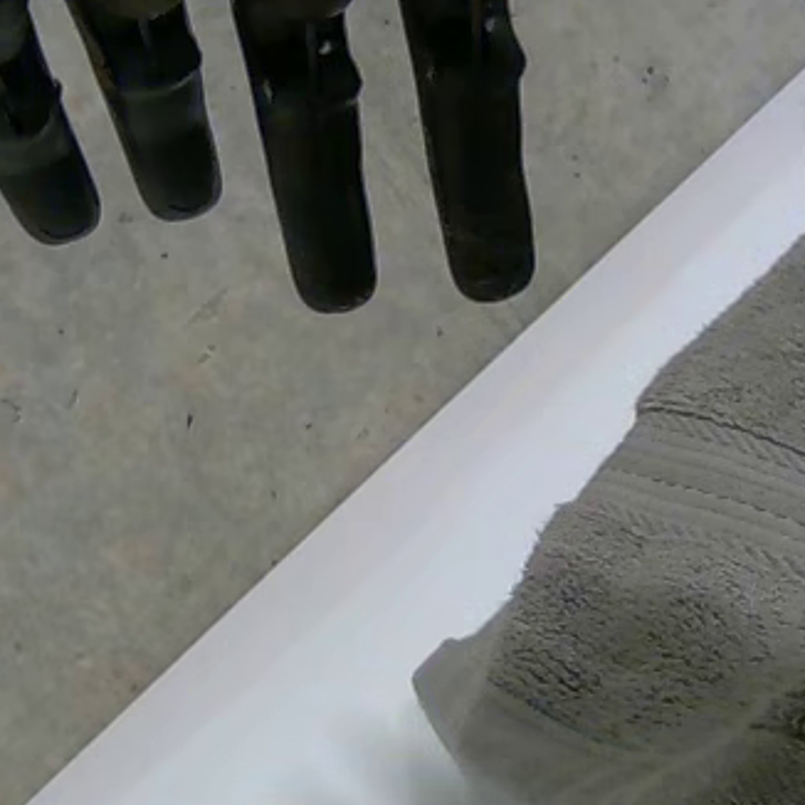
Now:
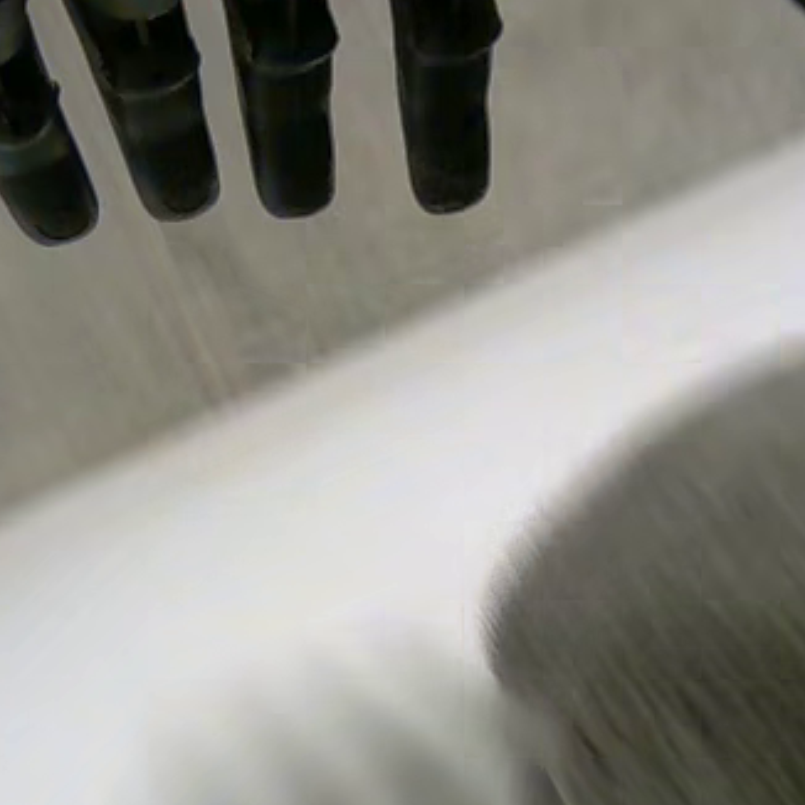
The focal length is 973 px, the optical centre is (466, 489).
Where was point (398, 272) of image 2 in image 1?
[631, 151]
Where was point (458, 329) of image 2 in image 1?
[715, 182]
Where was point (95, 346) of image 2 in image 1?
[382, 296]
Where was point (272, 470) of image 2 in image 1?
[619, 339]
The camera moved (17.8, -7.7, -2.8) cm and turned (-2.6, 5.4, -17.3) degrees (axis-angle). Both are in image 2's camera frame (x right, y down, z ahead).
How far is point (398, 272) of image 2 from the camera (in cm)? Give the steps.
Match in image 1: (631, 151)
Lens distortion: small
Without the rotation = (631, 151) rotated by (2.6, -5.4, 17.3) degrees = (640, 158)
Parallax in x = 640 - 398 = 242 px
Pixels from centre = 640 - 466 = 174 px
Depth = (focal length * move right - pixels from centre * move ahead) / parallax = (973 * 17.8 - 174 * (-2.8)) / 242 = (17319.4 - (-487.2)) / 242 = 17806.6 / 242 = 73.6 cm
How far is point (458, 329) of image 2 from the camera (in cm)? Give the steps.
Match in image 1: (715, 182)
Lens distortion: small
Without the rotation = (715, 182) rotated by (2.6, -5.4, 17.3) degrees = (708, 215)
Parallax in x = 708 - 458 = 250 px
Pixels from centre = 708 - 466 = 242 px
Depth = (focal length * move right - pixels from centre * move ahead) / parallax = (973 * 17.8 - 242 * (-2.8)) / 250 = (17319.4 - (-677.6)) / 250 = 17997 / 250 = 72.0 cm
